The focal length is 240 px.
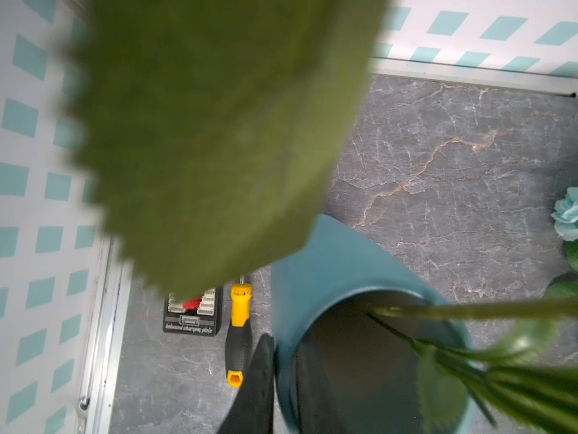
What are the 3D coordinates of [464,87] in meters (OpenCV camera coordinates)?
(0.219, -0.152, 0.304)

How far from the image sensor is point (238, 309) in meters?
0.283

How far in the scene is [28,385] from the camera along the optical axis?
0.947ft

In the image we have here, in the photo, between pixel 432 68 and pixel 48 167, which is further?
pixel 432 68

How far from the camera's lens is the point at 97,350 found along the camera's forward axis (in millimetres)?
338

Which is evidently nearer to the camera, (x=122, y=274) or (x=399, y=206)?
(x=399, y=206)

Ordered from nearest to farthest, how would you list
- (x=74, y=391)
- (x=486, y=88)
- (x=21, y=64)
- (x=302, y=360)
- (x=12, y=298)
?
(x=302, y=360) < (x=21, y=64) < (x=12, y=298) < (x=486, y=88) < (x=74, y=391)

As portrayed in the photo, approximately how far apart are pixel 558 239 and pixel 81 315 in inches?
25.04

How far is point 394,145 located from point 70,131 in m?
0.405

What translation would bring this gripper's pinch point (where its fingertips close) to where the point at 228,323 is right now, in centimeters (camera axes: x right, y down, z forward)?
(-7.5, 7.6, 21.0)

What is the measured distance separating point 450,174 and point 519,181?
82mm

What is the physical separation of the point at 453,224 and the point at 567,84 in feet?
0.739

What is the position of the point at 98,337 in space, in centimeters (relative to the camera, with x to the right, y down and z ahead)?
(-26.9, 15.8, 33.8)

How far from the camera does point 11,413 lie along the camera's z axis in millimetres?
274

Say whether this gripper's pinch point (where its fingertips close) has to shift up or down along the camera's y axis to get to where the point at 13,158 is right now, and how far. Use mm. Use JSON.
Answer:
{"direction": "up", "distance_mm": 103}

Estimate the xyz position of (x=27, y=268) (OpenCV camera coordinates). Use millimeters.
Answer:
(-295, 54, 267)

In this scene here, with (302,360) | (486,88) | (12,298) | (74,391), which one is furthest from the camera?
(74,391)

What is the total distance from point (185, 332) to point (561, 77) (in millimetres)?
561

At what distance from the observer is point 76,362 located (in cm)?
35.0

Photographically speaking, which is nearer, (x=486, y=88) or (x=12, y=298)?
(x=12, y=298)

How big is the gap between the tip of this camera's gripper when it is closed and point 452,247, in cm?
28.6

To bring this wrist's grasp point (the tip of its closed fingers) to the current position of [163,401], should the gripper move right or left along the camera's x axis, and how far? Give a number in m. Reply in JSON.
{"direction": "left", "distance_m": 0.158}

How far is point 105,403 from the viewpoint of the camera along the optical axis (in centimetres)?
31.7

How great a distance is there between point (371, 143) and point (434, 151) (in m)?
0.076

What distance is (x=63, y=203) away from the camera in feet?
0.976

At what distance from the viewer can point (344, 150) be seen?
0.307 meters

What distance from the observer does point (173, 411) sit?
31.0 centimetres
